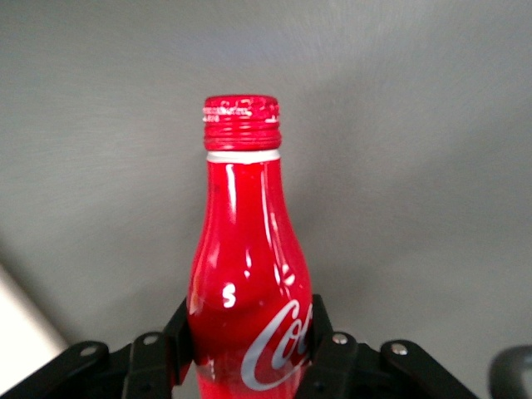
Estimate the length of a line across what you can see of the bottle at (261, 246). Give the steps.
Actual size ≈ 3.9 cm
Edges: (198, 246), (299, 246)
Size in the image = 299 − 198 = 101 px
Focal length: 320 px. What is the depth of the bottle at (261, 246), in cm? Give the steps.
Distance from the camera = focal length × actual size / size in the image = 320 × 3.9 / 101 = 12.4 cm
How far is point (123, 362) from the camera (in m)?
0.104
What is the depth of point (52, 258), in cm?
20.2
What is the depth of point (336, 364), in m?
0.090
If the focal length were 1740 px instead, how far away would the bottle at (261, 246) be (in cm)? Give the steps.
Distance from the camera = focal length × actual size / size in the image = 1740 × 3.9 / 101 = 67.2 cm
